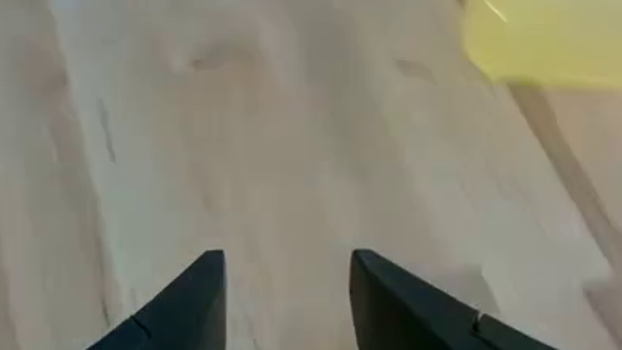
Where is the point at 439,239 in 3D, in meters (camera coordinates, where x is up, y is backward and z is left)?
(-0.025, -0.203, -0.048)

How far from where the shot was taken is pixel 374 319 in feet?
0.326

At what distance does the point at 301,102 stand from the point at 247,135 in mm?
27

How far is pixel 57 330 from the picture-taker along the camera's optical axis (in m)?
0.192

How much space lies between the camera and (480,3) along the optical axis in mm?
238

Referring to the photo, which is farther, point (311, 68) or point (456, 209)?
point (311, 68)

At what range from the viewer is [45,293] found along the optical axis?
0.647 feet

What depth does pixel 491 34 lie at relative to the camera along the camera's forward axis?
23.2cm

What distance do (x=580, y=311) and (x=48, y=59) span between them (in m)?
0.247

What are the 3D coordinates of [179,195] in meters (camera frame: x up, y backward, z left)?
(-0.009, -0.211, 0.055)

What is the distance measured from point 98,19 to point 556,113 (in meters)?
0.208

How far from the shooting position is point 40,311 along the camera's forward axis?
19.5cm

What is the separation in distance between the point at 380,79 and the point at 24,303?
0.175 metres

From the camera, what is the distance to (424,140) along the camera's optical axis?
0.712 feet

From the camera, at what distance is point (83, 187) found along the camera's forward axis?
212 mm

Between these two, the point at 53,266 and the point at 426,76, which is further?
the point at 426,76

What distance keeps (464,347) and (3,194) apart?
0.210 m

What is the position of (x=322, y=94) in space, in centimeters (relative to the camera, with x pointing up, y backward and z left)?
(3.5, -22.5, -0.4)

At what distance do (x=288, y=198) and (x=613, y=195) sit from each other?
0.403 ft

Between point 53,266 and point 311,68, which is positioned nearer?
point 53,266

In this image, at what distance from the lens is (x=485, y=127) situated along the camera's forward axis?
218mm
